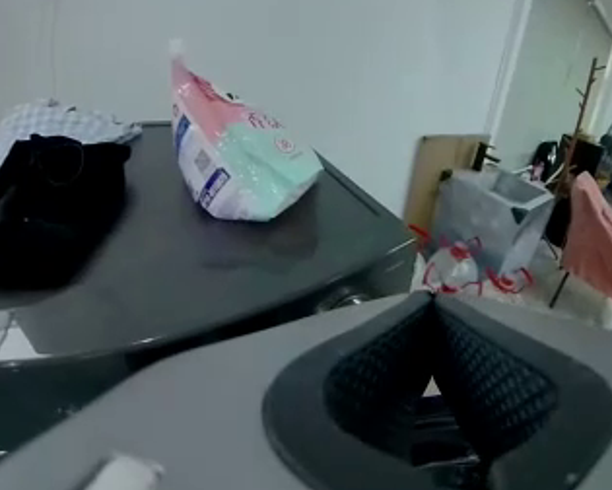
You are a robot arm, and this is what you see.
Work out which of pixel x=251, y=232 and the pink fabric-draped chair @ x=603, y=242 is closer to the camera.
pixel x=251, y=232
